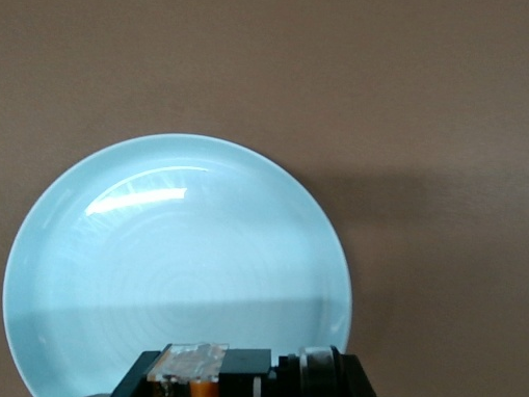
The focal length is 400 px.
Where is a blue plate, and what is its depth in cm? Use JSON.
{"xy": [170, 237], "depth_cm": 22.7}
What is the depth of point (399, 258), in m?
0.241
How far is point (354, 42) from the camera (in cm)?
22.8
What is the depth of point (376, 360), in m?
0.245
